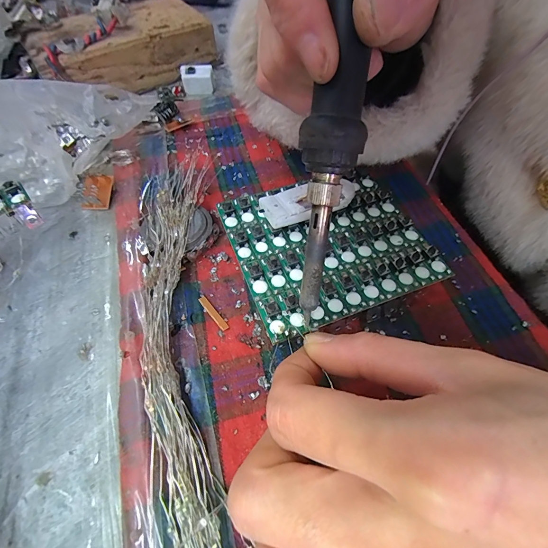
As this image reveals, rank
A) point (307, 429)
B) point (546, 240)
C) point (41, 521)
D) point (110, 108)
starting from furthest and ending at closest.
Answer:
point (110, 108) > point (546, 240) > point (41, 521) > point (307, 429)

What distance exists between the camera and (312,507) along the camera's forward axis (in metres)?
0.075

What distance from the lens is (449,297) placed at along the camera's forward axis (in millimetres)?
164

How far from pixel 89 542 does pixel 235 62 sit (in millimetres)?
224

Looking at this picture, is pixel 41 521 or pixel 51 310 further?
pixel 51 310

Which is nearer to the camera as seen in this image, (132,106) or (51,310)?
(51,310)

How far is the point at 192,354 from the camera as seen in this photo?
149mm

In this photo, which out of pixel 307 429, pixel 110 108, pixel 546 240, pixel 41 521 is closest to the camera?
pixel 307 429

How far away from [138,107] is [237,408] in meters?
0.204

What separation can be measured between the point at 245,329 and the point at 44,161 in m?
0.192

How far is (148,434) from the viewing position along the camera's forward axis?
12.7 centimetres

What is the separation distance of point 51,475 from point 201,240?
118 mm

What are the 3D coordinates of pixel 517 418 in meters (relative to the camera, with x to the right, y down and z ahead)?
(0.050, 0.029, 0.066)

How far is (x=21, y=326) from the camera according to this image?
16.0cm

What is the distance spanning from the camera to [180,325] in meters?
0.157

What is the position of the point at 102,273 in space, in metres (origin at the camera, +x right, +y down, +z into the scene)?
(-0.094, 0.000, 0.177)

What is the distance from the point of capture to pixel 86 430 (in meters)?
0.134

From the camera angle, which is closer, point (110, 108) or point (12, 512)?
point (12, 512)

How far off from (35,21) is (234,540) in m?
0.375

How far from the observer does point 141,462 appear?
122 mm

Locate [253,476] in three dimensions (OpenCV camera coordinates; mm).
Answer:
(-5, 53, 84)

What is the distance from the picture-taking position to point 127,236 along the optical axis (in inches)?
7.31

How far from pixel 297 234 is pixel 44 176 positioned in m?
0.179
